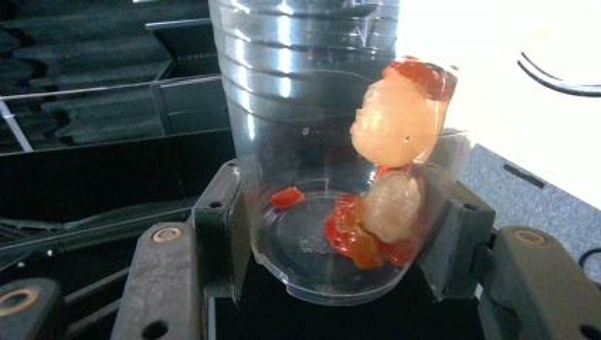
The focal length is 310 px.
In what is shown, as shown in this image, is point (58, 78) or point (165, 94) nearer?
point (165, 94)

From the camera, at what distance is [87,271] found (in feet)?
4.073

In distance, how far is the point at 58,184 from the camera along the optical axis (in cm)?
117.6

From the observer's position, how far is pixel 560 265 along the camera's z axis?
0.206 ft

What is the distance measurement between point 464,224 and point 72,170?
1400mm

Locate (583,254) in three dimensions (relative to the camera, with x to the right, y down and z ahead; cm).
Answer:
(80.0, 23.7, 86.6)

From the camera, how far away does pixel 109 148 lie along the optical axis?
1.107m

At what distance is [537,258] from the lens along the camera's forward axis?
65 mm

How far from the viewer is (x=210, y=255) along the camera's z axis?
0.264 ft

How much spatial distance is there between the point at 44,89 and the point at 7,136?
0.456m

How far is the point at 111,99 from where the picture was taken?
196.6cm

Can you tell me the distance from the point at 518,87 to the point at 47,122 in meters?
2.569

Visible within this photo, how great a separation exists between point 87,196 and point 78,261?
0.931 ft

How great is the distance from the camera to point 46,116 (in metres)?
1.992

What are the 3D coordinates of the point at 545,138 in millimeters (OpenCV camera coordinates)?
(199, -26, 249)

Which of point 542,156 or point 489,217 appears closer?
point 489,217

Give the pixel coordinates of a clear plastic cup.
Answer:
(305, 106)
